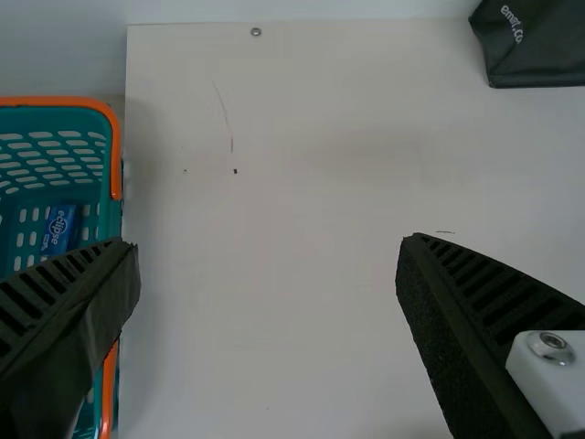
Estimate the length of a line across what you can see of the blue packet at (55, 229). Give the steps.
True size ≈ 4.0 cm
Edges: (44, 227), (71, 233)
Size in the image = √((71 - 44)² + (233 - 227)²) = 28 px
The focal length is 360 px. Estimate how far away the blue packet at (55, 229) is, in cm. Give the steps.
Distance = focal length · true size / size in the image = 360 · 4.0 / 28 = 51.4 cm
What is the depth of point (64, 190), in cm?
52.4
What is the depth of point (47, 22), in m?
0.449
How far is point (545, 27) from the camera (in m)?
0.425
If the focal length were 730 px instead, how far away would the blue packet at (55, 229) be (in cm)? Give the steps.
Distance = focal length · true size / size in the image = 730 · 4.0 / 28 = 104.3 cm
